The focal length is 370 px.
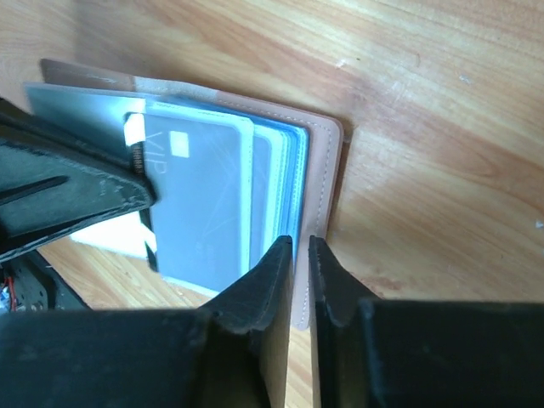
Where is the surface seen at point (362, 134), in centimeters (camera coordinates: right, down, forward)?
(3.3, -2.5, 13.1)

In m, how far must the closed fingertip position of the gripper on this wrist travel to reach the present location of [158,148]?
0.070

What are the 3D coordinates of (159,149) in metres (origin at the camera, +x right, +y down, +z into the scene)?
(-0.049, -0.024, 0.163)

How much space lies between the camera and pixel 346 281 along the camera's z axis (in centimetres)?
9.4

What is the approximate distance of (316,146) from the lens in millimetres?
137

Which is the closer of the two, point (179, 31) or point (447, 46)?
point (447, 46)

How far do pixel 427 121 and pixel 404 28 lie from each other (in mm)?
30

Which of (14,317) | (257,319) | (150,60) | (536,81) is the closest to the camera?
(14,317)

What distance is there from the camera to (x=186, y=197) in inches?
6.62

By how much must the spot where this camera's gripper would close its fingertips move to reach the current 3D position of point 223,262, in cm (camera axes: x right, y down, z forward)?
(-2.8, 1.0, 2.6)

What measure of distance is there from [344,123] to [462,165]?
0.044m

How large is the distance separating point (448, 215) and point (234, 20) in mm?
114

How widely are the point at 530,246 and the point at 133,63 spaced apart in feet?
0.650

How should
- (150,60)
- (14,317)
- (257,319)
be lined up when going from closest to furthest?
1. (14,317)
2. (257,319)
3. (150,60)

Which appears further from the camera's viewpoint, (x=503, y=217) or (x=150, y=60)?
(x=150, y=60)

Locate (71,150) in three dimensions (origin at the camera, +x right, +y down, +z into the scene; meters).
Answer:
(-0.086, -0.023, 0.164)

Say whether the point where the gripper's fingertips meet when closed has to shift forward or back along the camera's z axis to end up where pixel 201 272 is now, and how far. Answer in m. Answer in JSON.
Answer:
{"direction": "forward", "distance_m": 0.034}

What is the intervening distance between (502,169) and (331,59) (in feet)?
0.225

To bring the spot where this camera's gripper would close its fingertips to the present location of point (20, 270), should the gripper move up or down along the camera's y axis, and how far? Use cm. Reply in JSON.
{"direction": "down", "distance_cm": 5.0}

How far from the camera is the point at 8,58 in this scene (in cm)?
28.3

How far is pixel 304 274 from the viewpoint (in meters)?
0.162

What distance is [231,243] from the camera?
0.552ft

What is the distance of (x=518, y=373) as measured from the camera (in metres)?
0.029

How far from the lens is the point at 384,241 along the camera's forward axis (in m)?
0.138

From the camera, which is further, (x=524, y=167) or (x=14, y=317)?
(x=524, y=167)

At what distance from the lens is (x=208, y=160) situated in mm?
155
